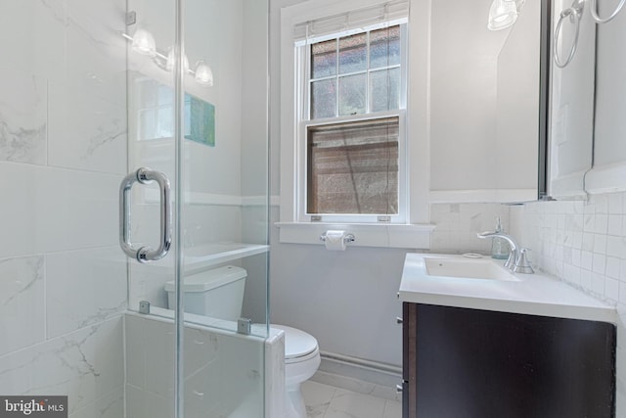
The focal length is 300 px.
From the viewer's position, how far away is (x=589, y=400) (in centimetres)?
73

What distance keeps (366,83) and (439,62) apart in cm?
41

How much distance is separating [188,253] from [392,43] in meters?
1.55

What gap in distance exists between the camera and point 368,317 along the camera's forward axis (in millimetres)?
1649

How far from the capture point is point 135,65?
122 cm

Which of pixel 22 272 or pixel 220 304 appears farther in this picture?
pixel 220 304

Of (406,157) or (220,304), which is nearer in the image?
(220,304)

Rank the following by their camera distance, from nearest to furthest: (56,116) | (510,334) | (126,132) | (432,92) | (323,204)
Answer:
(510,334)
(56,116)
(126,132)
(432,92)
(323,204)

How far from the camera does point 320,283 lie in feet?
5.77

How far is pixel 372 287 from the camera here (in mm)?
1645

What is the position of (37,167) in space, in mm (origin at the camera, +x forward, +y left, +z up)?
(931, 868, 130)

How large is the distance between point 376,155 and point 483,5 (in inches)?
34.9

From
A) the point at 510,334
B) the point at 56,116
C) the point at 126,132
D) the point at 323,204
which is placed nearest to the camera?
the point at 510,334

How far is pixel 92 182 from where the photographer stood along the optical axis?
42.8 inches

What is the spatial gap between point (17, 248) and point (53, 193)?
194 millimetres

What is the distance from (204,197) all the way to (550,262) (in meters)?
1.40

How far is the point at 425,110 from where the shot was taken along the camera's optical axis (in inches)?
61.3

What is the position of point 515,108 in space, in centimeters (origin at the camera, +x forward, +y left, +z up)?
(124, -85, 42)

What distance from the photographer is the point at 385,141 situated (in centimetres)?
171

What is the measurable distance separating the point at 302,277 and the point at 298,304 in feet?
0.56

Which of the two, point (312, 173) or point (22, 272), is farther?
point (312, 173)

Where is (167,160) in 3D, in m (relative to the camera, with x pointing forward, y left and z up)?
(1.27, 0.62, 0.21)

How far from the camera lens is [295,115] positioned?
185cm
